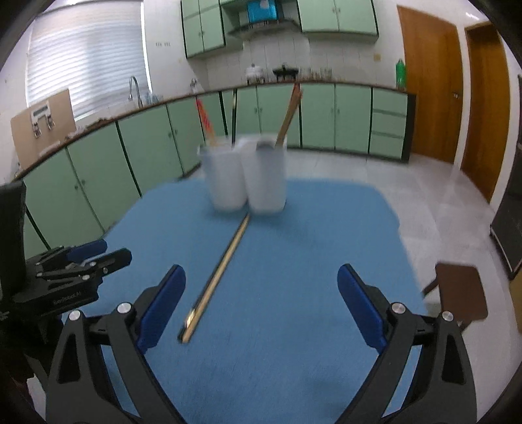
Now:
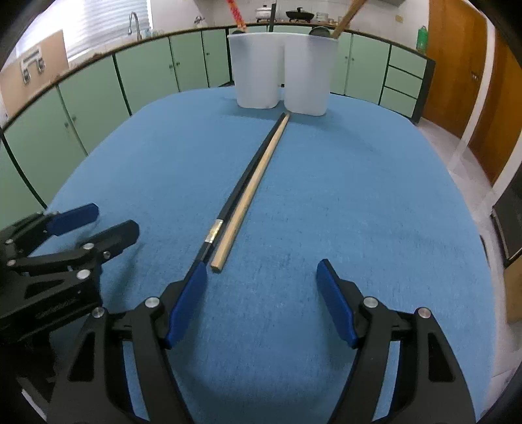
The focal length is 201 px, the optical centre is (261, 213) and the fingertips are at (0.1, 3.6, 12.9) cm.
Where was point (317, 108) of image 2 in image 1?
[275, 205]
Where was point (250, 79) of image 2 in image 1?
[219, 187]
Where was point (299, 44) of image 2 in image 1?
[251, 159]
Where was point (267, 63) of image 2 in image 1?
[230, 174]
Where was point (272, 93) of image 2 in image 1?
[238, 196]
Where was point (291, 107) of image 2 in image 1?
[254, 206]
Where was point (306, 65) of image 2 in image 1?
[260, 174]
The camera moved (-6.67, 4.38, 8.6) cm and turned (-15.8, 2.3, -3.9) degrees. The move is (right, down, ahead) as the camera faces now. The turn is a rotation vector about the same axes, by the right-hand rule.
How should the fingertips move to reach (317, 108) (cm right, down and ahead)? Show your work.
In image 1: (275, 205)
Lens distortion: too large to triangulate
Depth ≈ 25.4 cm
Right of the camera ≈ 8.1 cm
Down from the camera ≈ -15.2 cm
From the fingertips = (right, down, depth) − fingertips = (8.1, -15.2, 25.4) − (0.1, 3.6, 12.9) = (8.0, -18.8, 12.5) cm
Between the fingers? no
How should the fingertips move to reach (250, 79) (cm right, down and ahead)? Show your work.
In image 1: (219, 187)
Lens distortion: too large to triangulate
Depth ≈ 23.8 cm
Right of the camera ≈ -1.6 cm
Down from the camera ≈ -19.0 cm
From the fingertips = (right, down, depth) − fingertips = (-1.6, -19.0, 23.8) − (0.1, 3.6, 12.9) = (-1.7, -22.6, 10.9) cm
Between the fingers? no
